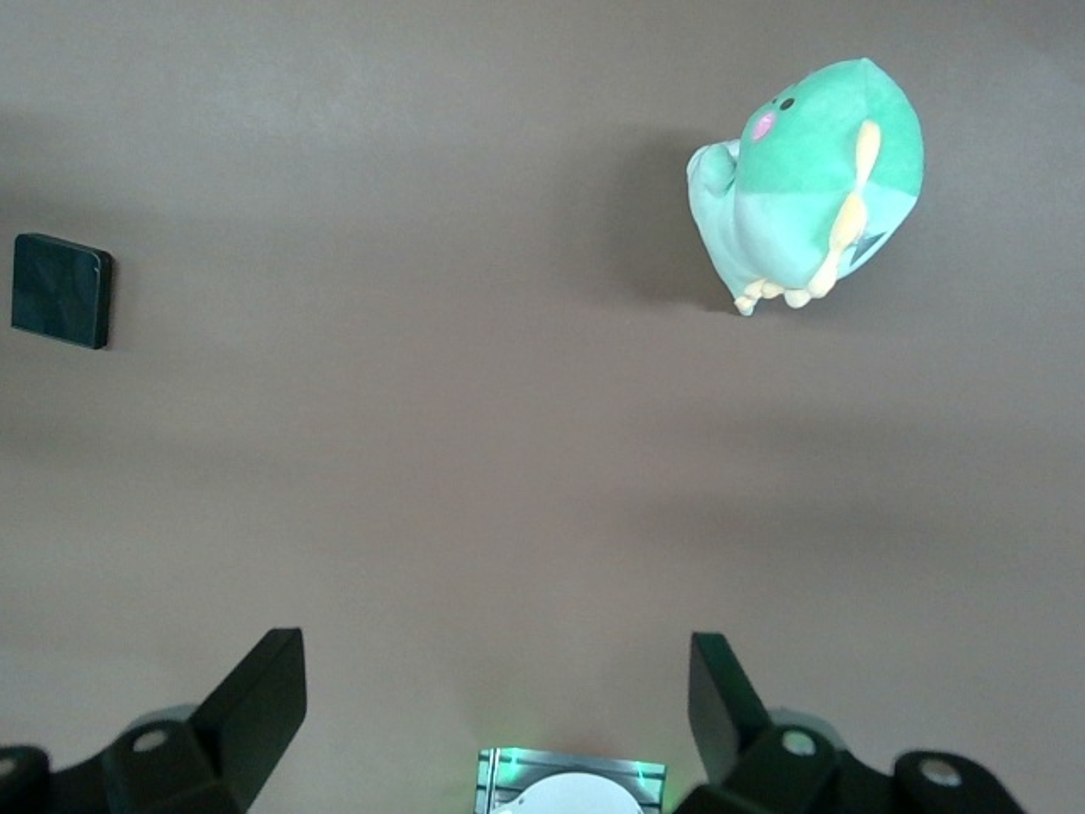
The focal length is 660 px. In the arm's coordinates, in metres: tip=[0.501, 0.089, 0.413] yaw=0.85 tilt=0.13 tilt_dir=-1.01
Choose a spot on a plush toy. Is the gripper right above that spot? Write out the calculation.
Plush toy: at (797, 202)
Spot straight below the gripper: (547, 363)
Offset right in the image ≈ 0.148 m
Offset up in the image ≈ 0.121 m
Image right, in the arm's axes = (cos(yaw), sin(yaw)) = (cos(0.85), sin(0.85)) = (0.660, 0.751)
Image up, in the arm's axes = (-sin(yaw), cos(yaw)) = (-0.751, 0.660)
Move = offset right × image right + offset up × image up = 0.148 × (0.660, 0.751) + 0.121 × (-0.751, 0.660) = (0.007, 0.191) m
New position = tip + move = (0.501, 0.089) + (0.007, 0.191) = (0.508, 0.280) m
Distance to move = √(0.007² + 0.191²) = 0.191 m
Lined up (within 0.02 m)? 0.191 ≥ 0.02, so no
